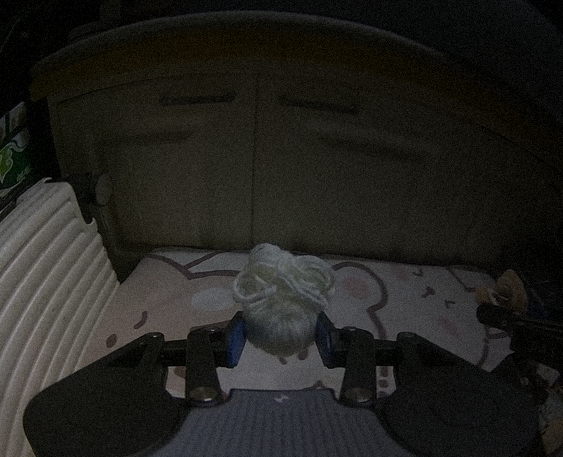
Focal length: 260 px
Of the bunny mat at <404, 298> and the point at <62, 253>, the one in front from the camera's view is the point at <62, 253>.
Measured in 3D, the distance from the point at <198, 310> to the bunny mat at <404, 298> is 31.9 centimeters.
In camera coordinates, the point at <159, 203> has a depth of 40.0 centimeters.
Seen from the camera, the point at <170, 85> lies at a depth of 27.9 centimeters.
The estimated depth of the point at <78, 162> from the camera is 33.7 centimeters.
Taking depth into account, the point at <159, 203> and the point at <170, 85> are 19.5 centimeters apart.
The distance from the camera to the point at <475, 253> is 45.9 centimeters.
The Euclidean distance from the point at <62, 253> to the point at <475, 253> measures 72.5 centimeters.
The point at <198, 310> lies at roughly 34.7 centimeters from the camera.
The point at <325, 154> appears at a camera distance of 35.2 centimeters.
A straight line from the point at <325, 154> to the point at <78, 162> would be 42.0 centimeters long.
